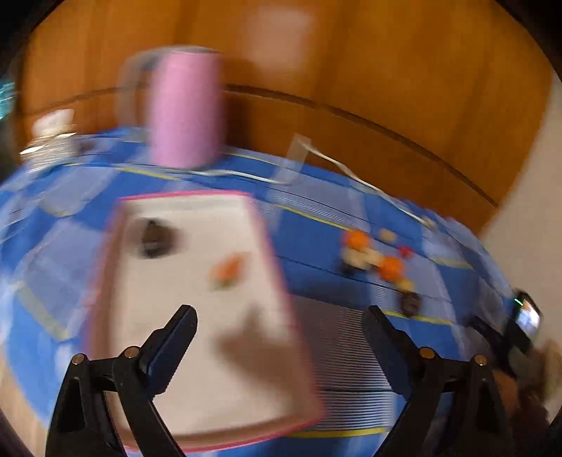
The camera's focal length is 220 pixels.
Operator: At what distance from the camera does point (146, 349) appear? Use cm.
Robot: The depth is 6.5cm.
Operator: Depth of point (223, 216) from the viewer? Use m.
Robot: 0.296m, roughly.
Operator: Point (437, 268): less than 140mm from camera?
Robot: No.
